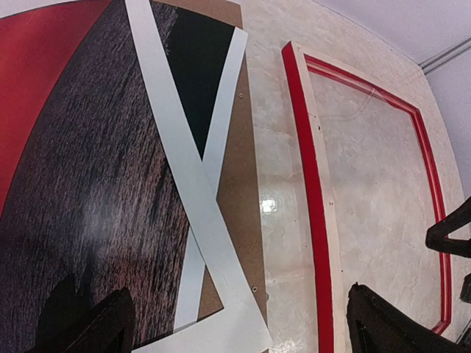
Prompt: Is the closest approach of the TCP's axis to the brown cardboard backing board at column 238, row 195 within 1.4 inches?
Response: Yes

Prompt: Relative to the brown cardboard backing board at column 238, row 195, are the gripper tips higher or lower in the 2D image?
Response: Lower

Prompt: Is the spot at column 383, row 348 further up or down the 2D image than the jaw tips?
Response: Down

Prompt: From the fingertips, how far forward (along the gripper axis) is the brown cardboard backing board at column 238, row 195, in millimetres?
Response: 115 millimetres

